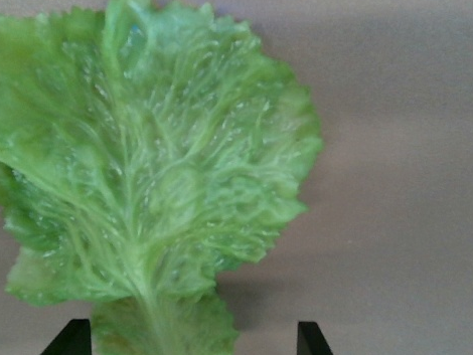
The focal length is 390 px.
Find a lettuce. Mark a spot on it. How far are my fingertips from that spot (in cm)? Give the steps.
Where the fingertips would meet: pixel (197, 333), depth ≈ 16.4 cm
Lettuce: pixel (154, 145), depth ≈ 12.3 cm
Ahead = object depth - fingertip depth = 12.3 - 16.4 = -4.1 cm
Right of the fingertips ≈ -1.1 cm
Down from the fingertips ≈ -7.4 cm
Total distance = √(ahead² + right² + down²) = √((-4.1)² + (-1.1)² + (-7.4)²) = 8.5 cm
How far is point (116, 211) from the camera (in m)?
0.126
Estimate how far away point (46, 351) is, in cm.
12.5
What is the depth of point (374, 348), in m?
0.186
